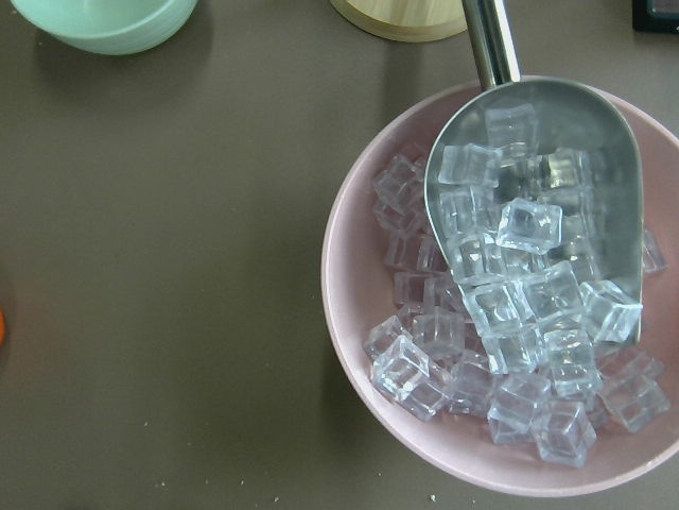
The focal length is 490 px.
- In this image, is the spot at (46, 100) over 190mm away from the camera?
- Yes.
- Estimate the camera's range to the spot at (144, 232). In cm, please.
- 34.6cm.
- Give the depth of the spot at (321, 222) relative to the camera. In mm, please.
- 342mm.
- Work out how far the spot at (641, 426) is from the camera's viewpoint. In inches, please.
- 9.4in.
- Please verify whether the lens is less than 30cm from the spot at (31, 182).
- No.
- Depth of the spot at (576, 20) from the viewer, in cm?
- 36.0cm.
